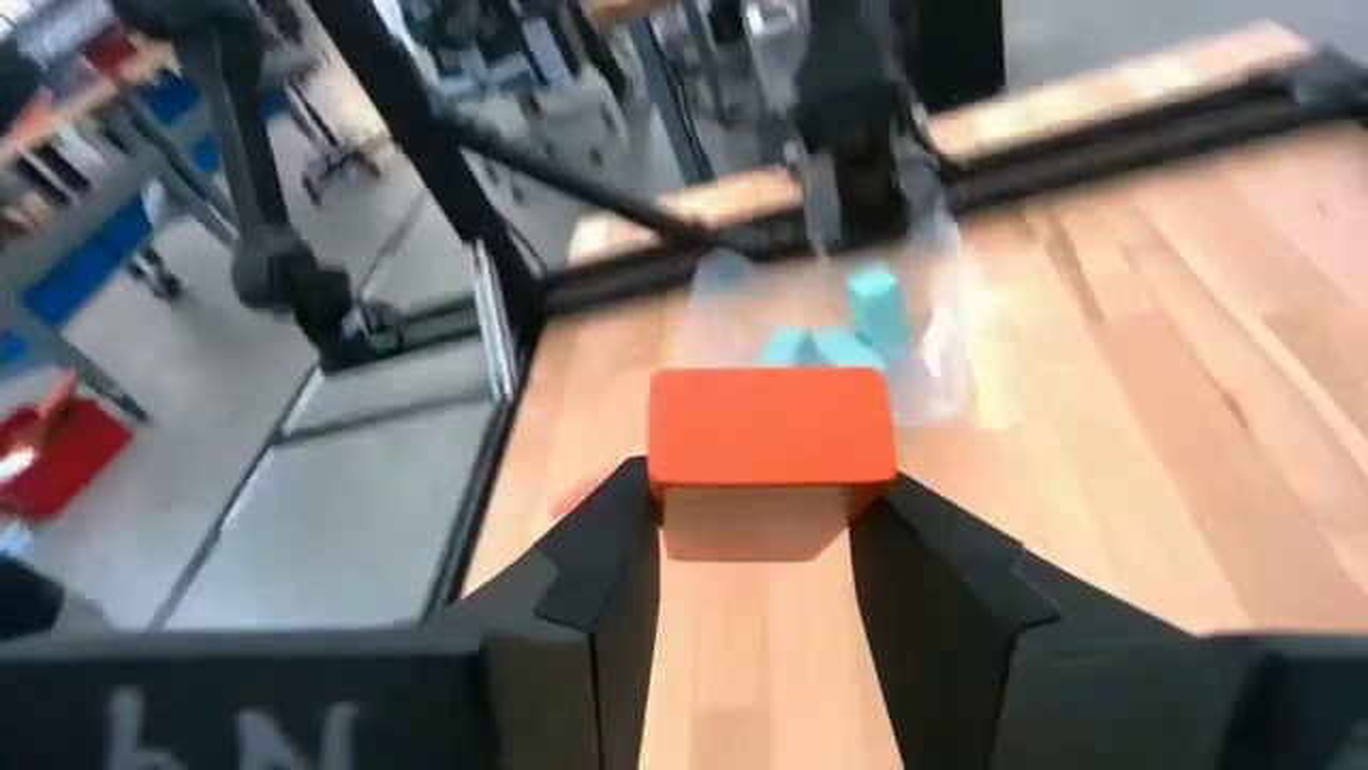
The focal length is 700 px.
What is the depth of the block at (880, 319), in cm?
51.9
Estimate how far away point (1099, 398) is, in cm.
44.2
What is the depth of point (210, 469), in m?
2.375
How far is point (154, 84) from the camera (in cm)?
325.1
